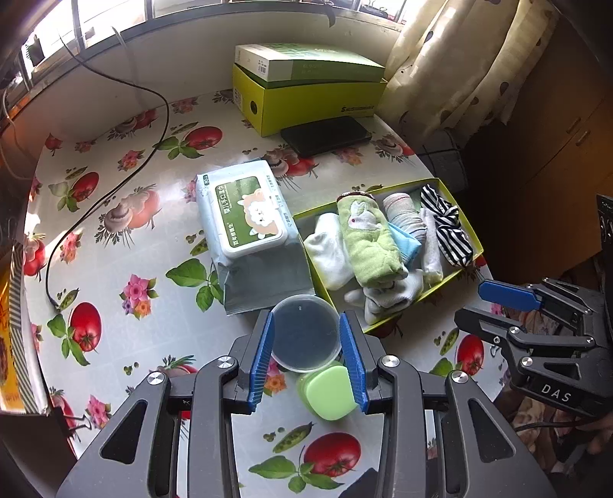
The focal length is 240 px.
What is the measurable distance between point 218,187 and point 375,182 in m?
0.25

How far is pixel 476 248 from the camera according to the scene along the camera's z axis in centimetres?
32.2

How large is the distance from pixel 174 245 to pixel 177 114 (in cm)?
30.6

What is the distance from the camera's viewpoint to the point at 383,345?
0.26 m

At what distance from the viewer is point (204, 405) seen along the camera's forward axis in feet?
0.19

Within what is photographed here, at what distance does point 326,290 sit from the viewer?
0.26 meters

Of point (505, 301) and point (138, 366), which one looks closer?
point (505, 301)

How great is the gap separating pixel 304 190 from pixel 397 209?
0.13 meters

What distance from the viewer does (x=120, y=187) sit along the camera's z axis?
283 millimetres

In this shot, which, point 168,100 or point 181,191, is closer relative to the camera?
point 181,191

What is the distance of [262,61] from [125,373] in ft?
1.47

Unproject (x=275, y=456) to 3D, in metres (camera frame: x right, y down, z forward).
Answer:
(-0.033, 0.224, 0.193)

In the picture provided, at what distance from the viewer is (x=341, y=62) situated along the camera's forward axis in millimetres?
282

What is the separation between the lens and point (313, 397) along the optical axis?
176mm

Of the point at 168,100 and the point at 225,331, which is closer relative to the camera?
the point at 225,331

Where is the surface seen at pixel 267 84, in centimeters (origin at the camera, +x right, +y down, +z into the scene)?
(-5.4, -24.8, 26.9)

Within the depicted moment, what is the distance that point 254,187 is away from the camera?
239mm

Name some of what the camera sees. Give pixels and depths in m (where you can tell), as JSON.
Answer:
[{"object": "clear round tub", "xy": [306, 332]}, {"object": "green lidded case", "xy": [329, 390], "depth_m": 0.180}, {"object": "wipes pack", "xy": [245, 218], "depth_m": 0.221}, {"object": "green rabbit towel", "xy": [369, 238], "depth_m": 0.246}, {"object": "shallow yellow-green tray", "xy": [465, 220], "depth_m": 0.330}, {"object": "flowered table", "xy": [114, 238], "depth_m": 0.252}]
